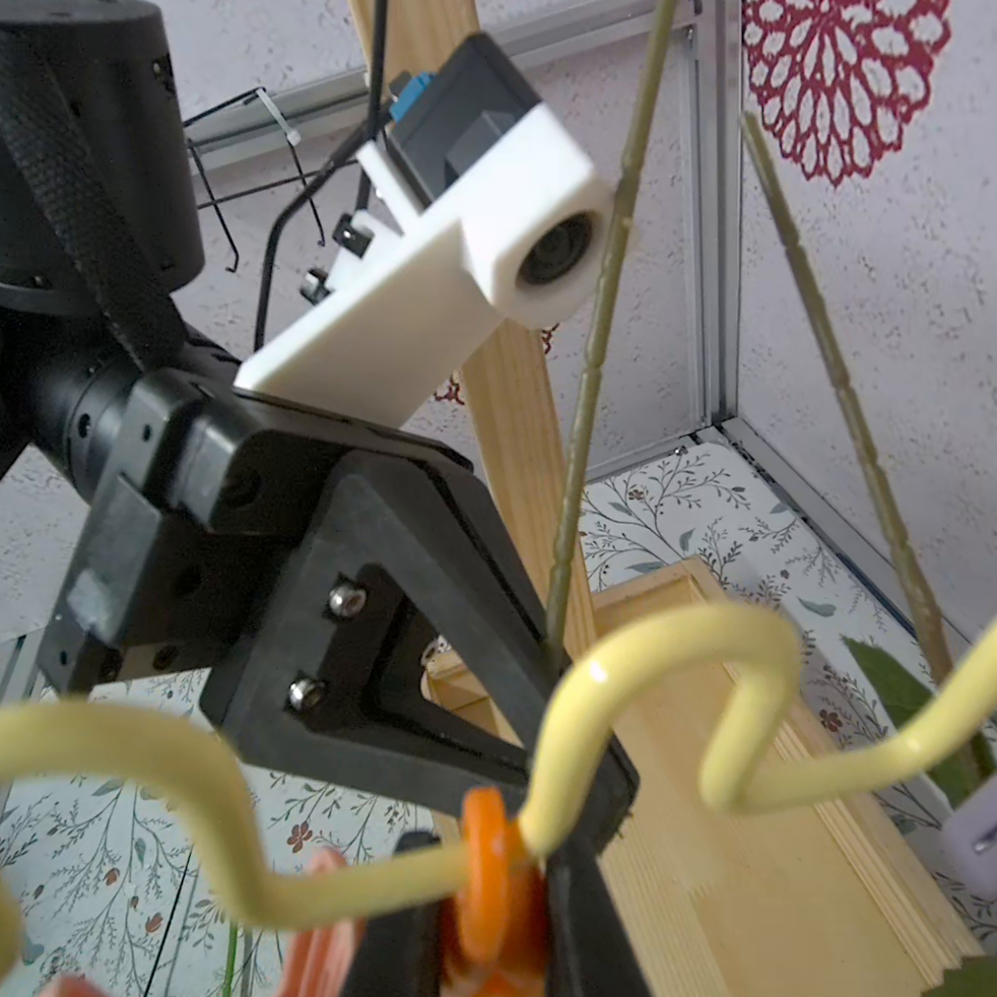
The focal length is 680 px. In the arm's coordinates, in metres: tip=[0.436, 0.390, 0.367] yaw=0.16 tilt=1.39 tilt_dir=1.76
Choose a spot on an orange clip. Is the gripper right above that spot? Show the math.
Orange clip: at (495, 913)
Where the gripper would land: (495, 876)
Error right in the image ≈ 0.003 m
Error up in the image ≈ -0.012 m
Image right, in the arm's axes = (cos(yaw), sin(yaw)) = (cos(0.16), sin(0.16)) = (0.987, 0.159)
Image up, in the arm's axes = (-sin(yaw), cos(yaw)) = (-0.159, 0.987)
Move = error right × image right + error up × image up = 0.003 × (0.987, 0.159) + (-0.012) × (-0.159, 0.987) = (0.005, -0.011) m
Target = tip + move = (0.436, 0.390) + (0.005, -0.011) = (0.441, 0.379) m
Distance to move = √(0.005² + (-0.011)²) = 0.012 m
Lined up (within 0.02 m)? 0.012 < 0.02, so yes
